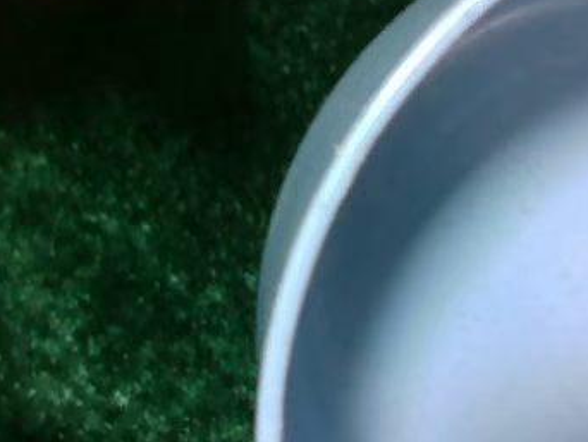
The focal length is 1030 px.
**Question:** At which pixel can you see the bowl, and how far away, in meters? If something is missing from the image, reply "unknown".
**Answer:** (545, 303), 0.155 m

